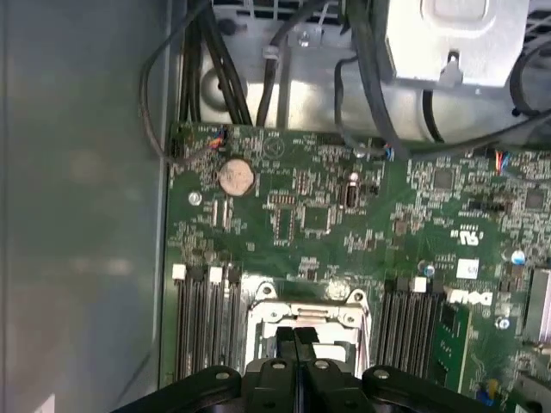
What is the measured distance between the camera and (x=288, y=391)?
95 millimetres

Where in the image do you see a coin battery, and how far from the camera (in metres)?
(236,176), 0.197 metres

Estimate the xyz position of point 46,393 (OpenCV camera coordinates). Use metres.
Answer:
(-0.069, 0.055, 0.102)

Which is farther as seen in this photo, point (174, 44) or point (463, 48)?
point (174, 44)

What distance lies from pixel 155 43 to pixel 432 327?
0.739 ft

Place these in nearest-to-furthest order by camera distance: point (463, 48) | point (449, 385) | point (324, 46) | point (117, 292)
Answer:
point (463, 48) < point (117, 292) < point (449, 385) < point (324, 46)

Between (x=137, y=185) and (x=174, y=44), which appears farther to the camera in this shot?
(x=174, y=44)

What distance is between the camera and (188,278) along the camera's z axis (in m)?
0.20

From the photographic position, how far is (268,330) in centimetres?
20.4

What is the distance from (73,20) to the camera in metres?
0.10

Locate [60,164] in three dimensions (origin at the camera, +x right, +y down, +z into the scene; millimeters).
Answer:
(-63, -14, 99)

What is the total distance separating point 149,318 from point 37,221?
0.12 m

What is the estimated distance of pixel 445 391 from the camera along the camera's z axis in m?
0.10

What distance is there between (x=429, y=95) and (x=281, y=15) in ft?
0.32

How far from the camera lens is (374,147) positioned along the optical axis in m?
0.20

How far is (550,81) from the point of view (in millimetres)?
215

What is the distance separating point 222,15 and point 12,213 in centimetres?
16.8

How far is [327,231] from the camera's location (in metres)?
0.21
